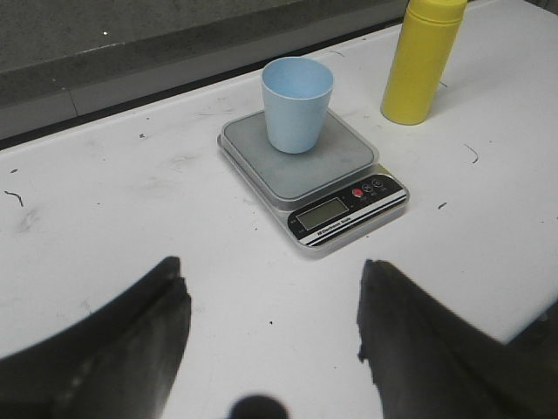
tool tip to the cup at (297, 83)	14.9 inches.
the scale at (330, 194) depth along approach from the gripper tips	13.0 inches.
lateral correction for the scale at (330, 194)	Right.
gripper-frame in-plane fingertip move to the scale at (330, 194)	Right: 2.3 inches, down: 3.6 inches.
